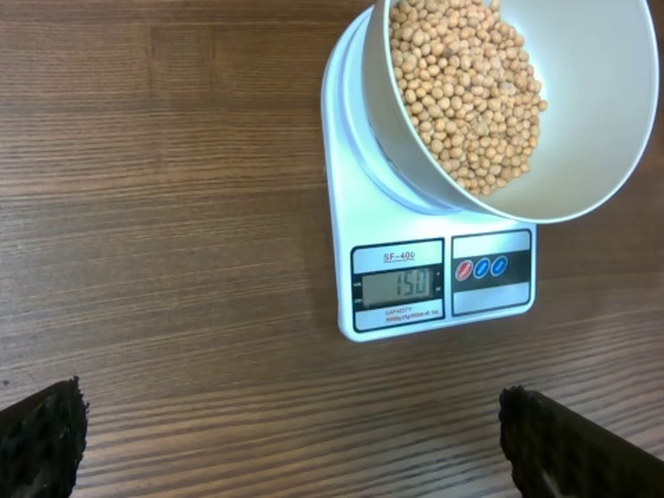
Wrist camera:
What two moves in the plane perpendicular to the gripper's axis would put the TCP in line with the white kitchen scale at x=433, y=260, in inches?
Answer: Right 3.3 in, down 2.5 in
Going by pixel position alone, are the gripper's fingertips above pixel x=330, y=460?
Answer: Yes
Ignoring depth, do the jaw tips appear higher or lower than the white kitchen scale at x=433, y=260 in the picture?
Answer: Lower
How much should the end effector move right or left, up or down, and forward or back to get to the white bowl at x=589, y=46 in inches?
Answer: Right 6.7 in, up 2.6 in, forward 8.7 in
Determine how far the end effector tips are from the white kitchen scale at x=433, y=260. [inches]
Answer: Roughly 8.5 in
